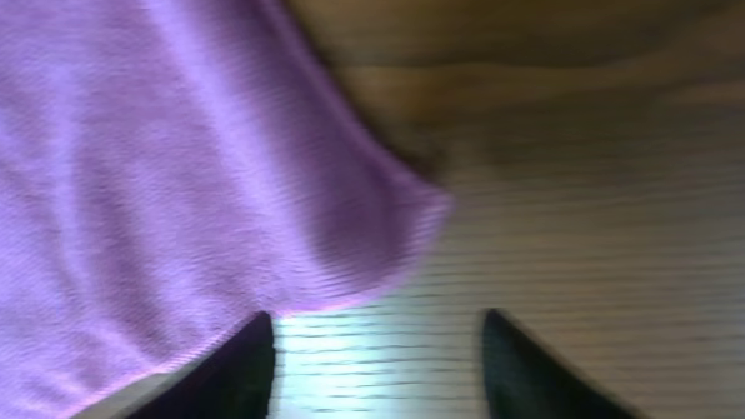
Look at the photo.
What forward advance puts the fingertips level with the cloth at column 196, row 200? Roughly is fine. Only counting the approach direction, the cloth at column 196, row 200 is forward of the fingertip plane by 6 centimeters.
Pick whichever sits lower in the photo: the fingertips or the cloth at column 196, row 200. In the photo, the fingertips appear lower than the cloth at column 196, row 200.
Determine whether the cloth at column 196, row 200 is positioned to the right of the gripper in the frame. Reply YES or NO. NO
